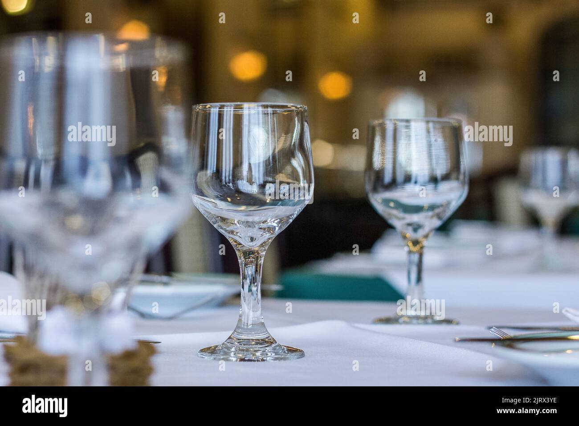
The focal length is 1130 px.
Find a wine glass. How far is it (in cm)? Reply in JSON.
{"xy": [252, 200], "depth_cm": 67.8}
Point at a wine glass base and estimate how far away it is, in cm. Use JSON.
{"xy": [251, 352], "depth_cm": 68.1}
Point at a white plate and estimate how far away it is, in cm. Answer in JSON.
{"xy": [178, 298], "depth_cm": 87.5}
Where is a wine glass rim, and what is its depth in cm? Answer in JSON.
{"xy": [248, 104], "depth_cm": 67.9}
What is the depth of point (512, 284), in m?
1.05
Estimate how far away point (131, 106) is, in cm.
49.0
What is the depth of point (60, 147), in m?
0.48
